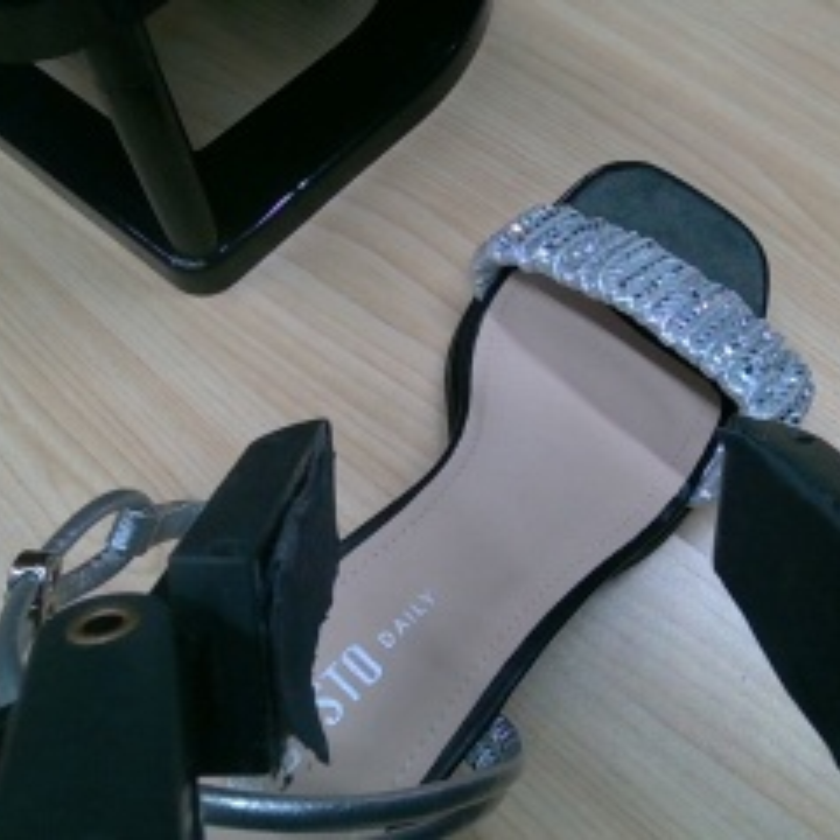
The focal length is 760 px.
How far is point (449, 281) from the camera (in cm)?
24.9
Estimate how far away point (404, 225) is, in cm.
25.8
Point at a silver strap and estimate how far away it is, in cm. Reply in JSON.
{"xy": [554, 243], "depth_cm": 20.9}
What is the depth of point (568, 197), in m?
0.245
